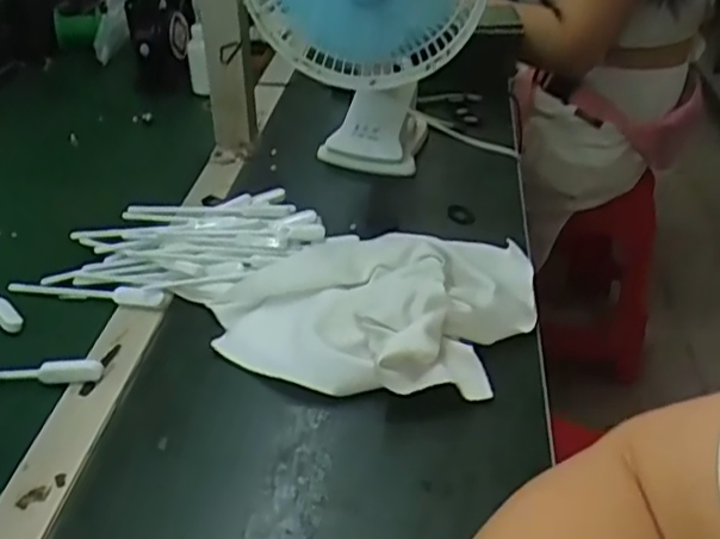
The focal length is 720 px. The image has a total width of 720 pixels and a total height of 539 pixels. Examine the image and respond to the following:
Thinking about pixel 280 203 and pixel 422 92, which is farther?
pixel 422 92

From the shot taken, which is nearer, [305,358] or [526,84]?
[305,358]

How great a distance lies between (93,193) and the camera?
73.6 centimetres

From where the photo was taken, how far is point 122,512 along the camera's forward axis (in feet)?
1.412

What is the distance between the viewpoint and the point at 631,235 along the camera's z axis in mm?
1423

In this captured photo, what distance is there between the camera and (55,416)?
0.498 m

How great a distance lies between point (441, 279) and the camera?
0.550 metres

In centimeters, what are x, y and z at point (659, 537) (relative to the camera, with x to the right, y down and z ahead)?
(13.6, 12.1, 32.8)

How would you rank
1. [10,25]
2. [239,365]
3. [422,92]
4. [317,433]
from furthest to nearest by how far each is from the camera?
[10,25] → [422,92] → [239,365] → [317,433]

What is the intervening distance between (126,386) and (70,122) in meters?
0.482

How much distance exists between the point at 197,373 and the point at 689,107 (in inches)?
42.00

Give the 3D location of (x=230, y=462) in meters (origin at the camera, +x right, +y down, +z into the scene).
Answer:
(-0.084, 0.125, 0.469)

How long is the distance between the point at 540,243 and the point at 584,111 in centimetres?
26.3

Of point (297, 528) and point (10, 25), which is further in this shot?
point (10, 25)

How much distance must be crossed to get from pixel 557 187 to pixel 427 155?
485 mm

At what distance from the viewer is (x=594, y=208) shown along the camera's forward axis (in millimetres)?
1272

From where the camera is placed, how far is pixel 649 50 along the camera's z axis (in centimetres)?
105.4

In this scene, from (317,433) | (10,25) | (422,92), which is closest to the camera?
(317,433)

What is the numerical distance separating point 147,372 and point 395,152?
0.359 metres

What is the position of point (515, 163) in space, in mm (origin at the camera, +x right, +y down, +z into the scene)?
(166, -112, 770)

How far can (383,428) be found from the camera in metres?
0.484

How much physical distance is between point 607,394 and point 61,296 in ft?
4.237

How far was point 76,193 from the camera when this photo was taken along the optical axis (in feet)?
2.416
